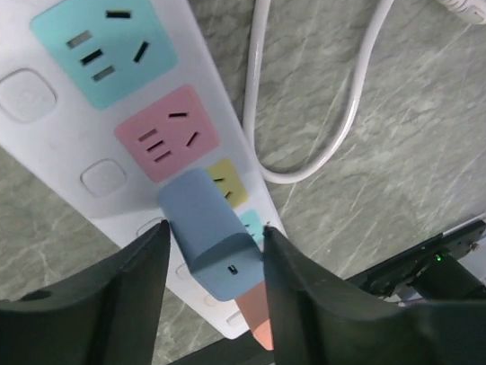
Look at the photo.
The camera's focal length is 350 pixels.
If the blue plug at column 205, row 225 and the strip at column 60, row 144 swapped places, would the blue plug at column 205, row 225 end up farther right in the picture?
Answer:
no
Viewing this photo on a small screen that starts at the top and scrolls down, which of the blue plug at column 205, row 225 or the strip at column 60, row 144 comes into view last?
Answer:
the blue plug
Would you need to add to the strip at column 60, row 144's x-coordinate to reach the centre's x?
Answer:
yes
